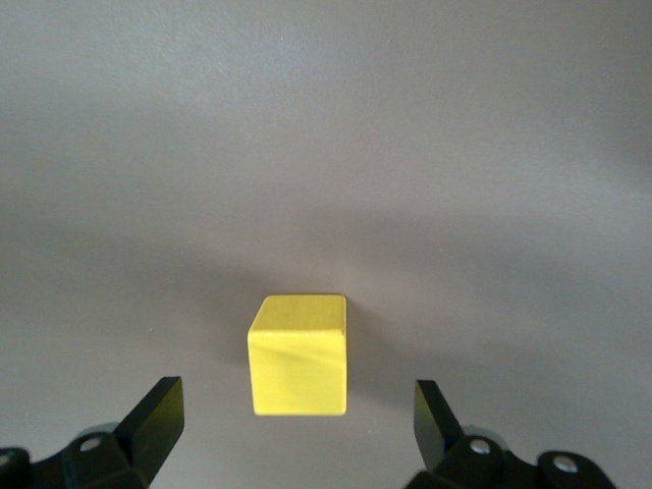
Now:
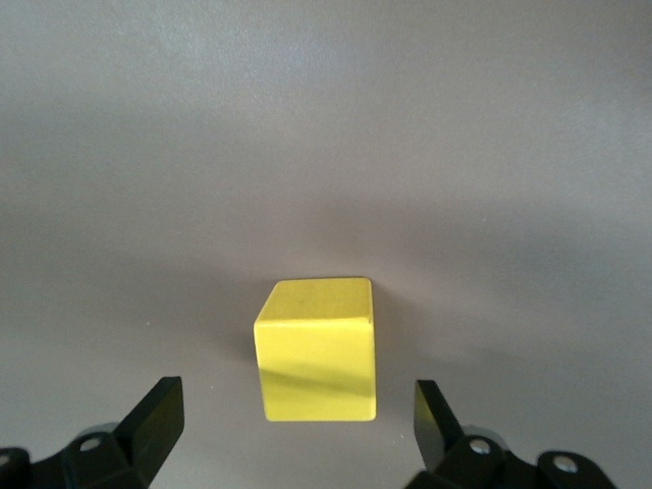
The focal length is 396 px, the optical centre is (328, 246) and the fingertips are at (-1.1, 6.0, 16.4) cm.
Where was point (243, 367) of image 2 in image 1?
[236, 367]
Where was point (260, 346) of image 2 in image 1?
[252, 352]
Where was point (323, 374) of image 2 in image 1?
[304, 376]
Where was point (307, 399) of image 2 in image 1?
[290, 397]
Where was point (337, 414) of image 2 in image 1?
[315, 408]
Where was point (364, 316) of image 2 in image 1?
[338, 328]
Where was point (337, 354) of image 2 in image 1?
[316, 359]
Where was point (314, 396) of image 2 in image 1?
[295, 394]
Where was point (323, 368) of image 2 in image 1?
[304, 371]
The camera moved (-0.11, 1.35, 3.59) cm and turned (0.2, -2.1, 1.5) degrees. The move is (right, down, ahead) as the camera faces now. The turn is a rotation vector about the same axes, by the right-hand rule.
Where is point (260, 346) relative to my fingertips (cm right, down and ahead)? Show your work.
In image 1: (252, 352)
Lens distortion: small
Without the rotation = (252, 352) rotated by (-0.2, 2.1, -1.5) degrees = (270, 355)
Shift in x = 270 - 260 = 10 px
Pixels from centre = 270 - 328 = -58 px
Depth = (focal length * move right - pixels from centre * move ahead) / shift = (396 * (-0.11) - (-58) * 3.59) / 10 = (-43.56 - (-208.22)) / 10 = 164.66 / 10 = 16.5 cm
Right of the camera = (x - centre x) * depth / focal length = (260 - 328) * 16.5 / 396 = -2.8 cm
Down from the camera = (y - centre y) * depth / focal length = (346 - 246) * 16.5 / 396 = 4.2 cm
Offset = (right, down, depth) - fingertips = (-2.8, 4.2, 16.5) - (-1.1, 6.0, 16.4) = (-1.7, -1.8, 0.1) cm
Would the fingertips close on that exact spot? maybe
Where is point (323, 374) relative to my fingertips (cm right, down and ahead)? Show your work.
In image 1: (304, 376)
Lens distortion: small
Without the rotation = (304, 376) rotated by (-0.2, 2.1, -1.5) degrees = (322, 378)
Shift in y = 378 - 374 = 4 px, too small to triangulate
Estimated depth ~ 16.3 cm
Right of the camera = (x - centre x) * depth / focal length = (323 - 328) * 16.3 / 396 = -0.2 cm
Down from the camera = (y - centre y) * depth / focal length = (374 - 246) * 16.3 / 396 = 5.3 cm
Offset = (right, down, depth) - fingertips = (-0.2, 5.3, 16.3) - (-1.1, 6.0, 16.4) = (0.9, -0.7, -0.1) cm
Would the fingertips close on that exact spot? yes
